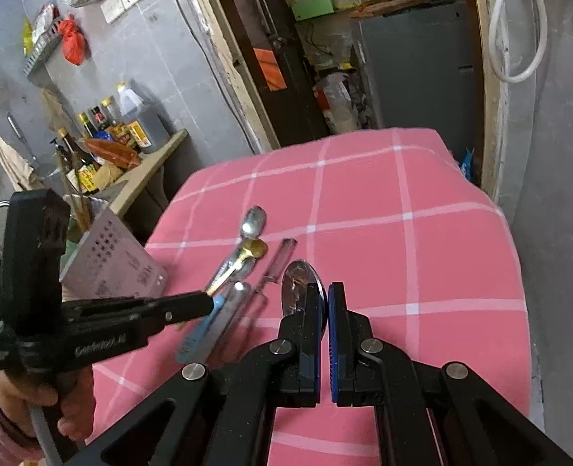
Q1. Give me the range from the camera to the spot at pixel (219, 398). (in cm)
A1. Approximately 6.5cm.

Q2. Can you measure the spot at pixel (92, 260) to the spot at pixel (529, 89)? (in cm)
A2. Approximately 97.5cm.

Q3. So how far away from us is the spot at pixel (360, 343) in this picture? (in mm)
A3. Approximately 82mm.

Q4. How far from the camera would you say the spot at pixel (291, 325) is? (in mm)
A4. Approximately 94mm.

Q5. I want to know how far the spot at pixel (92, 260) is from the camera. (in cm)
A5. Approximately 24.8cm.

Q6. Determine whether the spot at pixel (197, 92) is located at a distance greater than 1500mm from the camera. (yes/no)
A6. No.

